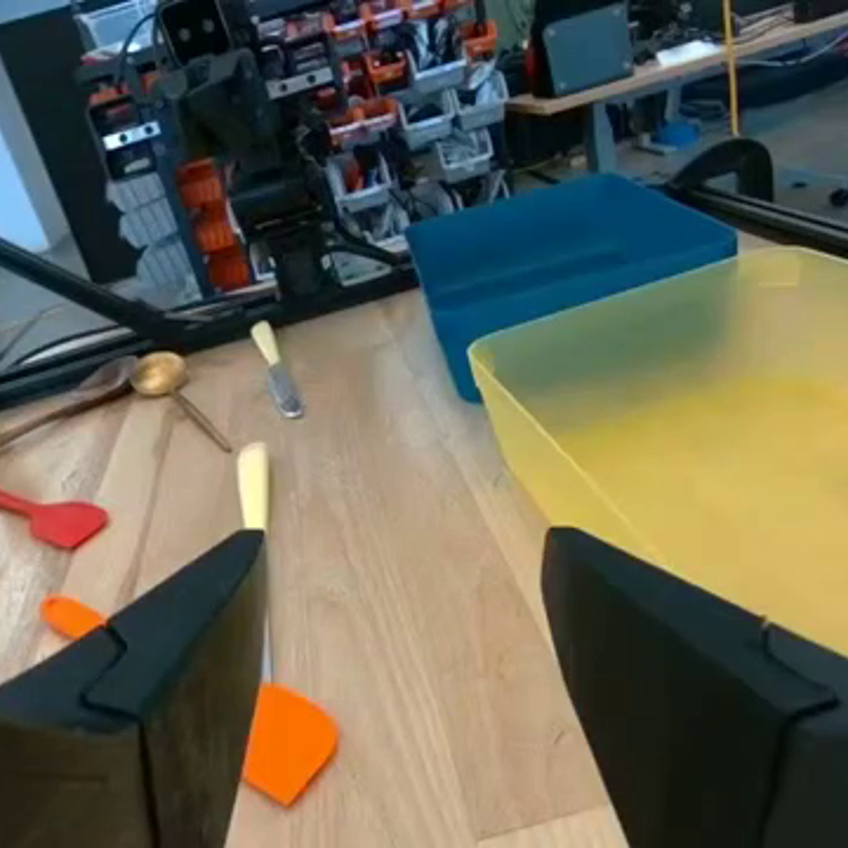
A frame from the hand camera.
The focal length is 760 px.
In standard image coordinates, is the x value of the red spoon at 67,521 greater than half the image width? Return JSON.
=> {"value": "no"}
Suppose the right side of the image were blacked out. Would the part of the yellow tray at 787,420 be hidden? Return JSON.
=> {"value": "yes"}
